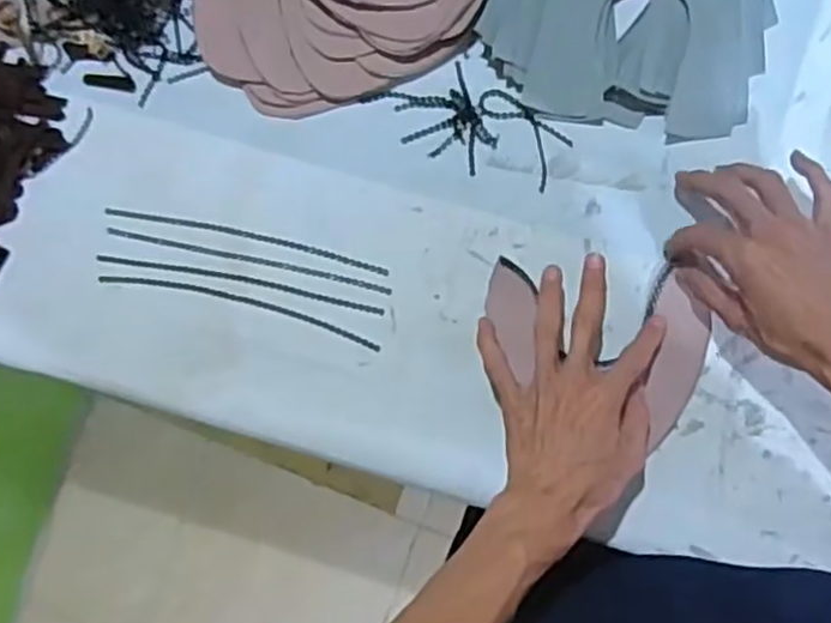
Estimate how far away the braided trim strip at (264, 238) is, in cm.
63.9
